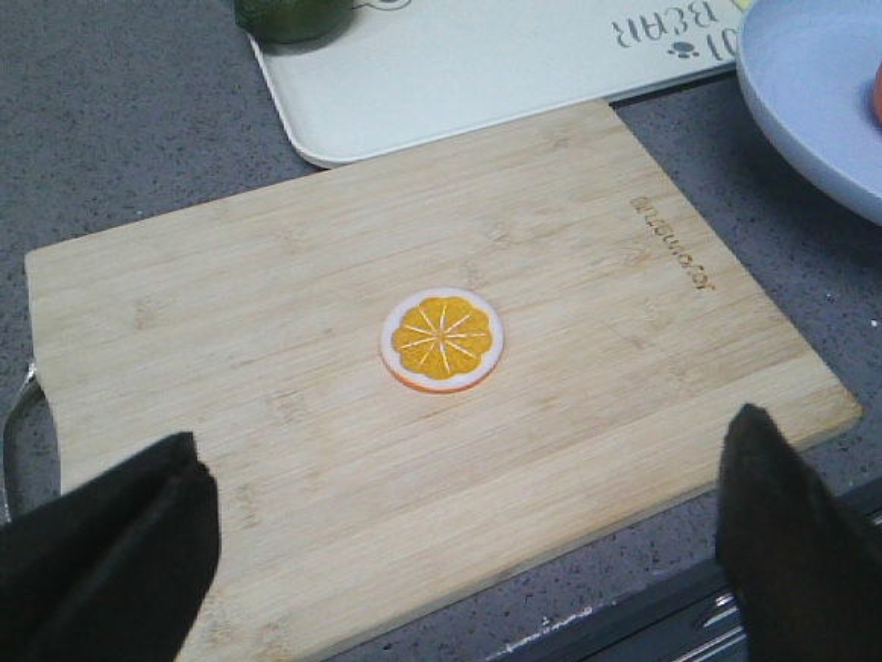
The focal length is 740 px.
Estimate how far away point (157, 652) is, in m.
0.087
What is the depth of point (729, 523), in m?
0.102
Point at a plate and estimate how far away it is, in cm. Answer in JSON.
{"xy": [811, 53], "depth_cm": 45.7}
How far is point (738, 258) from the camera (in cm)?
39.7
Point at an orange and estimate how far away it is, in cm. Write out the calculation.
Location: (444, 333)
Opposite edges: (381, 339), (503, 339)
Apparent size = 503 − 381 = 122 px
Real size ≈ 5.6 cm
Depth = focal length × real size ÷ apparent size = 740 × 5.6 ÷ 122 = 34.0 cm
